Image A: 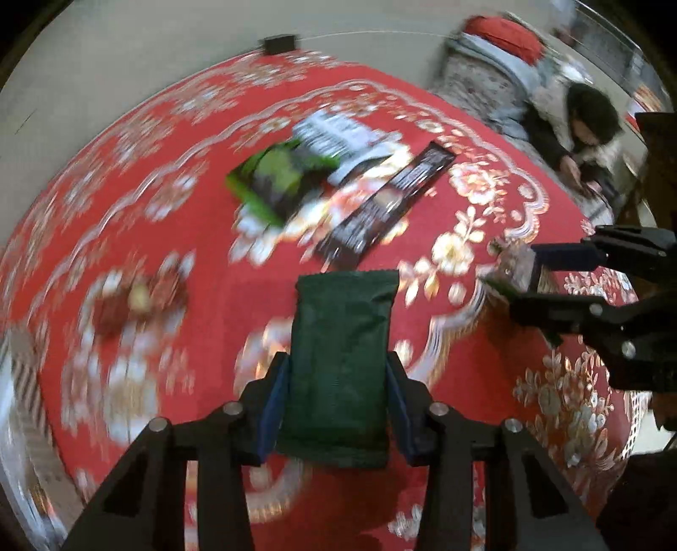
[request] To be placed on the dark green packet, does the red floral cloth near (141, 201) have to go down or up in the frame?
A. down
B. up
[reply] A
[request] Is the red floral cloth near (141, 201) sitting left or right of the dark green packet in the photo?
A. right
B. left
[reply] B
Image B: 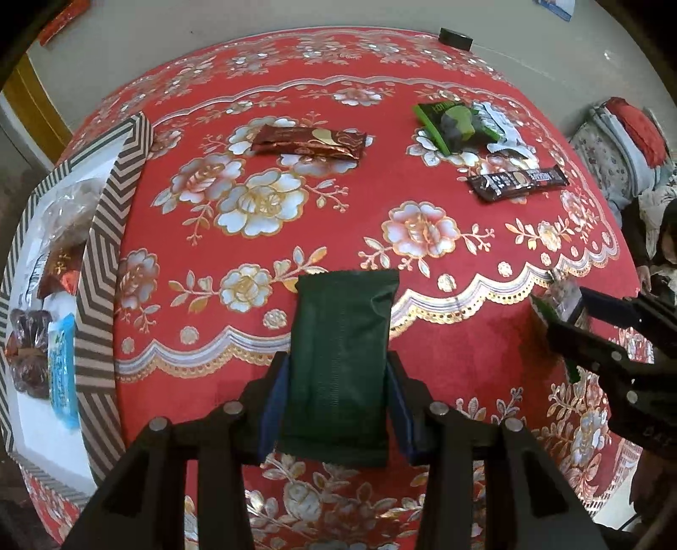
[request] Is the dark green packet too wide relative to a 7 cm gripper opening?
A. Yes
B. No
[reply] B
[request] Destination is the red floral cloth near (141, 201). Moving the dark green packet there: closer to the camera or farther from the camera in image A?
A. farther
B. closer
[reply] A
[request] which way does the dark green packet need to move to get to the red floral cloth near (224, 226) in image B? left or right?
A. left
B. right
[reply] A
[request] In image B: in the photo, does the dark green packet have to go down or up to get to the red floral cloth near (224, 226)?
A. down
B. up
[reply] B
